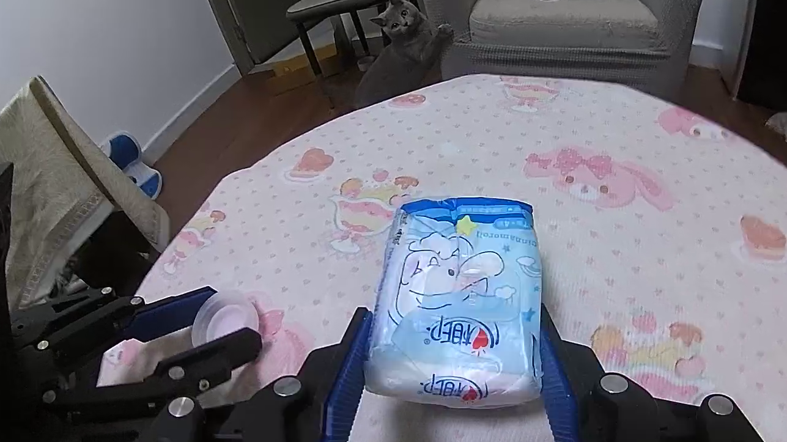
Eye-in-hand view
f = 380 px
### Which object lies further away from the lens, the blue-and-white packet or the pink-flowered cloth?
Probably the pink-flowered cloth.

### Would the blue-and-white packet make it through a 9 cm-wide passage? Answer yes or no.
Yes.

